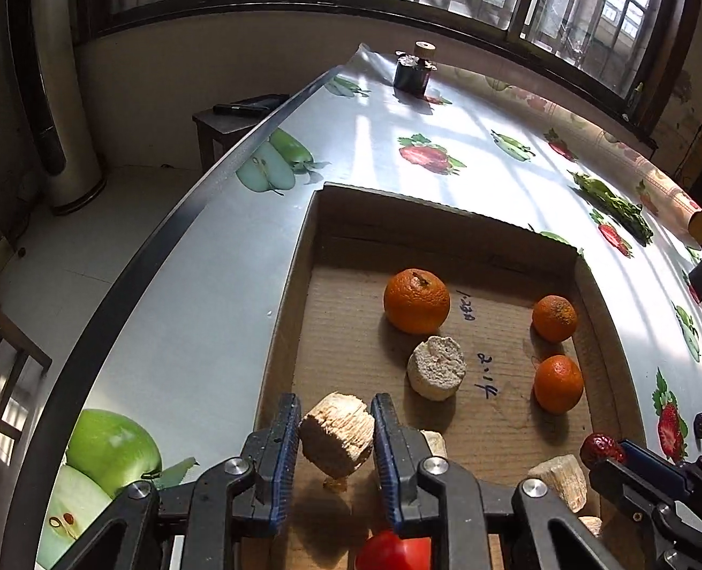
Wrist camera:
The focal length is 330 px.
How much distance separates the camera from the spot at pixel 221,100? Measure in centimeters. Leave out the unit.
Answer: 116.2
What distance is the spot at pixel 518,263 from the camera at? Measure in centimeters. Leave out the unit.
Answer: 21.8
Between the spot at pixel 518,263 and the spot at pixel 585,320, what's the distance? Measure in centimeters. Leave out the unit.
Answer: 6.6
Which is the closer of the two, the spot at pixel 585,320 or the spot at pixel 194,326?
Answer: spot at pixel 194,326
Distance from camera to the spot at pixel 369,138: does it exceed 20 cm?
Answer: yes
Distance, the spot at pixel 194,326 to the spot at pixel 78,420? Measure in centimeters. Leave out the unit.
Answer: 7.5
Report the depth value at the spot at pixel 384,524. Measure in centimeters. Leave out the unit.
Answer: 11.3
